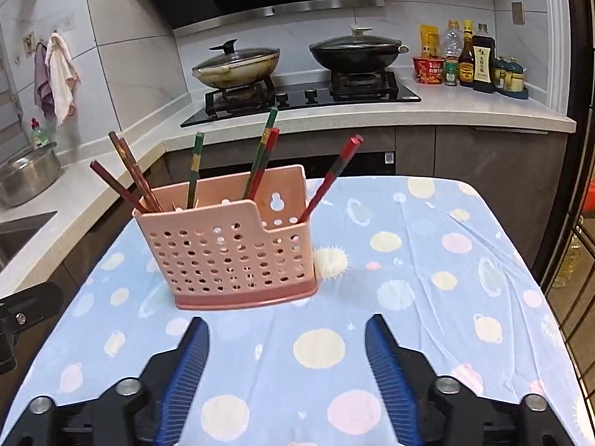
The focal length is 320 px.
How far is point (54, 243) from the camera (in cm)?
48.2
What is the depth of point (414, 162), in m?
0.858
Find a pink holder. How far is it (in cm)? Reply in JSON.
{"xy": [231, 252], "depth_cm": 33.7}
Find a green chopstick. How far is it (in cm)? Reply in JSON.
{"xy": [191, 188], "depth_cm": 30.3}
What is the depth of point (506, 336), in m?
0.285
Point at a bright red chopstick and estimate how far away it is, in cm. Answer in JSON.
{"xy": [355, 142], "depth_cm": 24.0}
